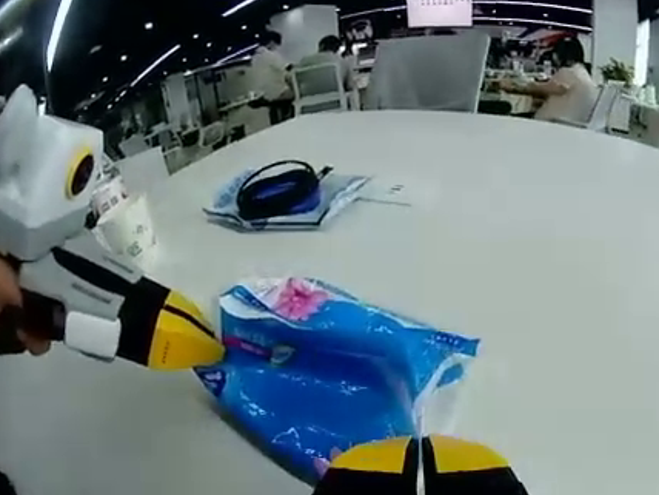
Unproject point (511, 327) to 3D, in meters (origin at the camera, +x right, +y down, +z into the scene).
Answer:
(0.116, 0.050, 0.181)

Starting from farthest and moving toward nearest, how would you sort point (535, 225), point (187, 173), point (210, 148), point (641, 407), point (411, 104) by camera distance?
point (210, 148) > point (411, 104) > point (187, 173) > point (535, 225) > point (641, 407)

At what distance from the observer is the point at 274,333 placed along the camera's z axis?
6.88 inches

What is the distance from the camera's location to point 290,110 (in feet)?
11.423

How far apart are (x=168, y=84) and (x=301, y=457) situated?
6.010 metres

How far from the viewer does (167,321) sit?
17.0cm

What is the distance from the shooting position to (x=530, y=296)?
0.200 m

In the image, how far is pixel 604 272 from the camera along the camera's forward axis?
200 mm

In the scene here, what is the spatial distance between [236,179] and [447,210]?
302 millimetres

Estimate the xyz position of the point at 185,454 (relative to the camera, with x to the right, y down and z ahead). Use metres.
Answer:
(-0.097, 0.117, 0.156)

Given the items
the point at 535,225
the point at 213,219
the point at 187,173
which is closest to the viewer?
the point at 535,225

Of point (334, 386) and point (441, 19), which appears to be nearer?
point (334, 386)

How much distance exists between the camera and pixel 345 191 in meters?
0.376

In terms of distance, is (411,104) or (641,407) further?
(411,104)

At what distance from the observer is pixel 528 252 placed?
0.243m

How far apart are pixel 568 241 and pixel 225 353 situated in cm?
30.3

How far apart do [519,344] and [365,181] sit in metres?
0.278

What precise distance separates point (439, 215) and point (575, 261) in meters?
0.144

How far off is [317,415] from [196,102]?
585.4 cm

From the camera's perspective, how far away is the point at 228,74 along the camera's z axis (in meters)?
4.637

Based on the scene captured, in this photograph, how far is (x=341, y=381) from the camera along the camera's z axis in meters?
0.157

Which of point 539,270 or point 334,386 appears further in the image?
point 539,270

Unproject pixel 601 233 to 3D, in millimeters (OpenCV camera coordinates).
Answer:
(267, -24, 244)
